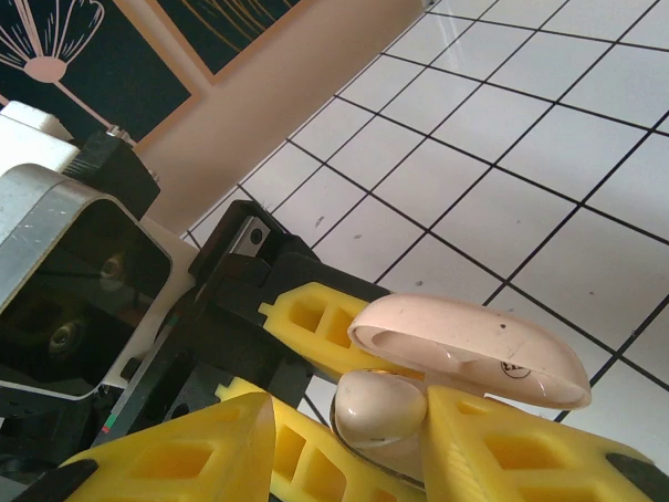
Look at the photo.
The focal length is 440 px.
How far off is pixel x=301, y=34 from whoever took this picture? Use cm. Depth: 67.2 centimeters.
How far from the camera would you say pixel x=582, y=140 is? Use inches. Close to 16.8 inches.
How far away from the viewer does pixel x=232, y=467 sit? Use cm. Estimated at 6.3 centimeters.
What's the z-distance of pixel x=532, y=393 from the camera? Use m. 0.097 meters.
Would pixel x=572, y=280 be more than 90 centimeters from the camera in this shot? Nope.
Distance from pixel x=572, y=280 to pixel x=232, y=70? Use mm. Around 535 millimeters, point to point.
